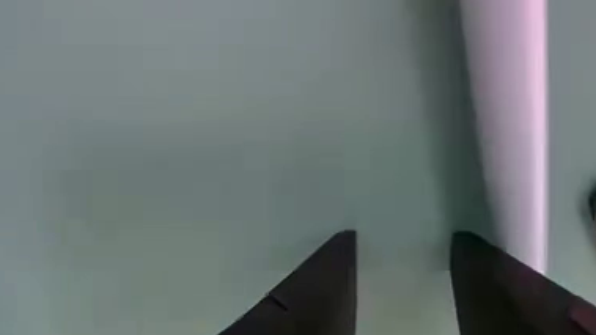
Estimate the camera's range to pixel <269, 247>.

12 cm

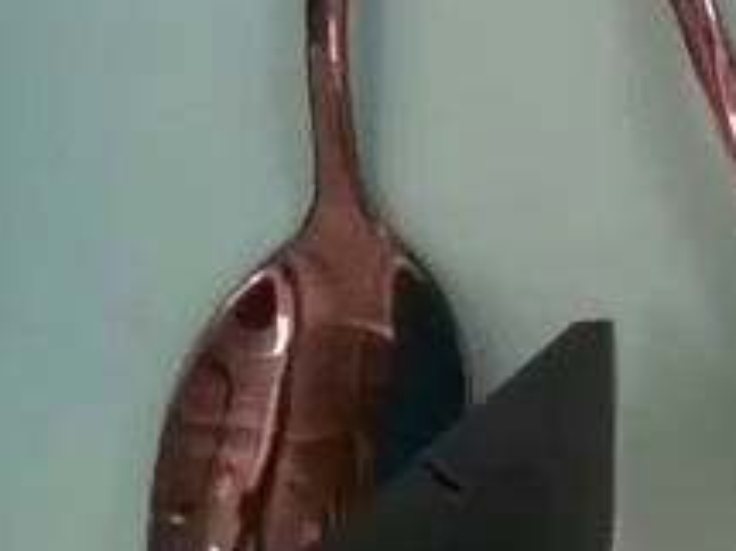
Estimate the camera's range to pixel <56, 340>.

16 cm

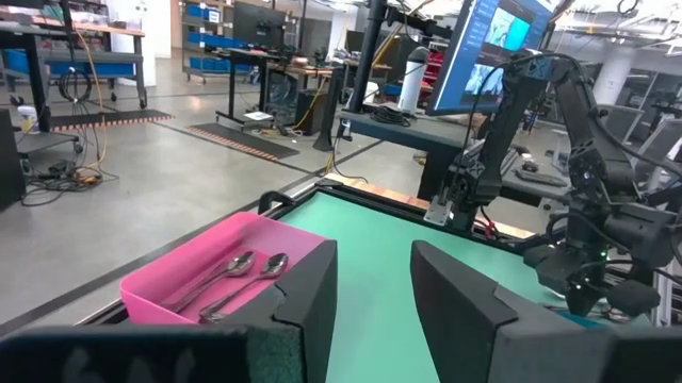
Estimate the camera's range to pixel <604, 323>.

59 cm

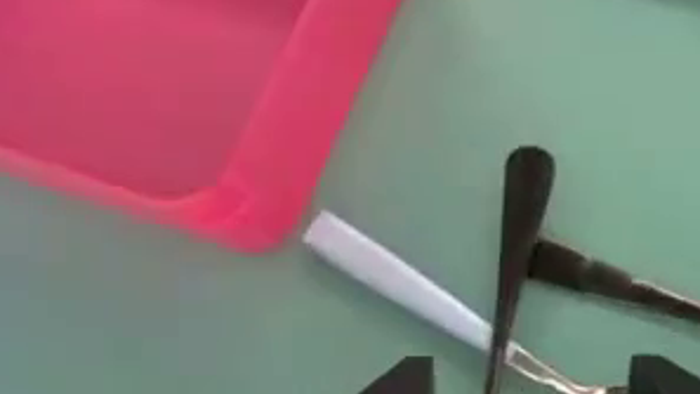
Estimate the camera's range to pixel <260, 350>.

29 cm

